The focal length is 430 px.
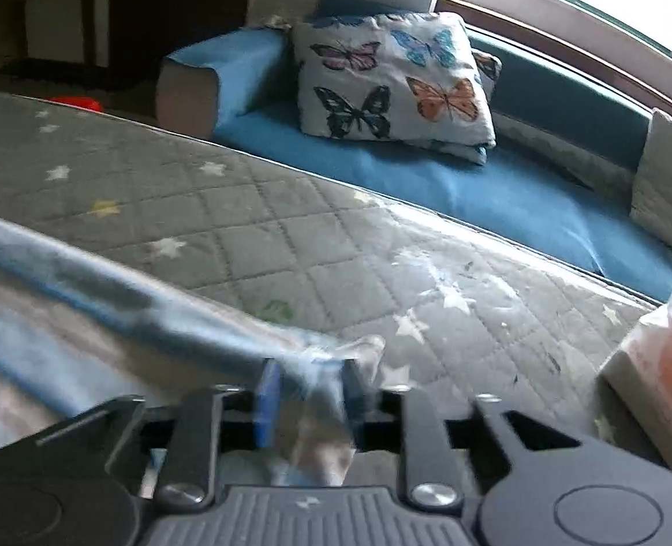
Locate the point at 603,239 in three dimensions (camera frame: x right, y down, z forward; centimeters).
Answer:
(81.1, -9.6, 111.7)

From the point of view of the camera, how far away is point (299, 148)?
3.597 feet

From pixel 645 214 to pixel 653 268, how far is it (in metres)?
0.28

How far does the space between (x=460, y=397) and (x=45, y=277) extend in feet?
0.86

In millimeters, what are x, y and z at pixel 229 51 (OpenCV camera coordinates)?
(-293, -629, 1073)

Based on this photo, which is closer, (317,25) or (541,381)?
(541,381)

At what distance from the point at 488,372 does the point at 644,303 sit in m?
0.23

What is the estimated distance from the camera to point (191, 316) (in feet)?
0.76

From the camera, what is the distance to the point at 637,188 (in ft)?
4.24

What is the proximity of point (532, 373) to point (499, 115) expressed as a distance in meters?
1.38

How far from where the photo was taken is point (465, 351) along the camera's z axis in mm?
258

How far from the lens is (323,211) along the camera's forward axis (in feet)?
1.11

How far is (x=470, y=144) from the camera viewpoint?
1.21 m

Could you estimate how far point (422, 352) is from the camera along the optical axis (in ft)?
0.82

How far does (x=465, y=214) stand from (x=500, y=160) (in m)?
0.46

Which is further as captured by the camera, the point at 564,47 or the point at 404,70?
the point at 564,47

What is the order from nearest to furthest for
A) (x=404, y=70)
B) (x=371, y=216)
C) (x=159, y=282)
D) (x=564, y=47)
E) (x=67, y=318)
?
(x=67, y=318) → (x=159, y=282) → (x=371, y=216) → (x=404, y=70) → (x=564, y=47)

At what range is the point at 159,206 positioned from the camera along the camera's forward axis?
304 mm

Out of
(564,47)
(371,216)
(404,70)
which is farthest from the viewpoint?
(564,47)

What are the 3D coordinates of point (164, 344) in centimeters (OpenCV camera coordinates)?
(-8.9, 3.8, 21.0)

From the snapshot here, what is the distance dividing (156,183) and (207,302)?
0.14 m

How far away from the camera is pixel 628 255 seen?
108.7 centimetres

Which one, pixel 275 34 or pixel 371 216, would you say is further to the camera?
pixel 275 34
